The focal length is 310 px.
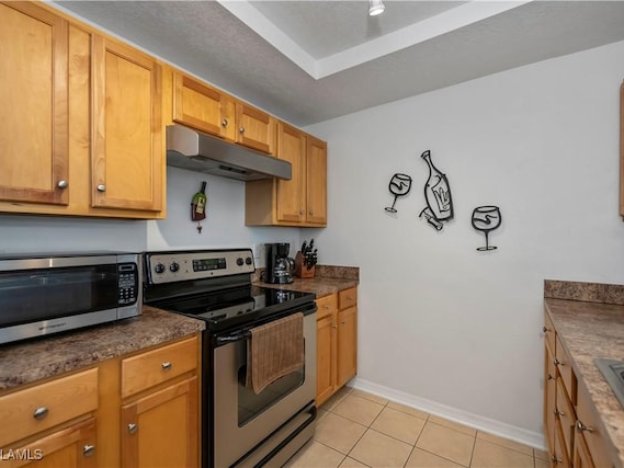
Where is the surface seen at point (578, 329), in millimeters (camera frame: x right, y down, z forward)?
(1110, 398, 1249)

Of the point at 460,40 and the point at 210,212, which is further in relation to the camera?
the point at 210,212

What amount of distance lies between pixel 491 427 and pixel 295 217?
1.99m

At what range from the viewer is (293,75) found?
2050mm

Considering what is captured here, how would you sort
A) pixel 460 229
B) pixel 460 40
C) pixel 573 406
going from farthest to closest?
pixel 460 229
pixel 460 40
pixel 573 406

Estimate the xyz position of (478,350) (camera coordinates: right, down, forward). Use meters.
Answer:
(1.14, 0.80, 2.07)

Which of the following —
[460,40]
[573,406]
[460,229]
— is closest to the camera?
[573,406]

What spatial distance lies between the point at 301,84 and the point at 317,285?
1.46 meters

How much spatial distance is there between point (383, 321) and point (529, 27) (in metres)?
2.07

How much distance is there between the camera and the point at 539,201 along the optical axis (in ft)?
6.14

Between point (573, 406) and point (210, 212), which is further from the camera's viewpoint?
point (210, 212)

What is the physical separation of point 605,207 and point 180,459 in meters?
2.50

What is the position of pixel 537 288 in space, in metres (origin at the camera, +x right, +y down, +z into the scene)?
(1.41, 0.34, 1.88)

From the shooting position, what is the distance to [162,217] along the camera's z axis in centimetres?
156

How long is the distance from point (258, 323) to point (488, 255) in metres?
1.57

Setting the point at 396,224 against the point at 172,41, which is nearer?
the point at 172,41

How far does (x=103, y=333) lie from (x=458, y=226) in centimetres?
211

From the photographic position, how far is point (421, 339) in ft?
7.50

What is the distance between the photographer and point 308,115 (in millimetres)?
2710

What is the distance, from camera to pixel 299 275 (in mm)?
2698

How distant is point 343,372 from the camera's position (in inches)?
94.5

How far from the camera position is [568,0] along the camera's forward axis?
55.1 inches

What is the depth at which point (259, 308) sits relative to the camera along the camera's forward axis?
63.0 inches
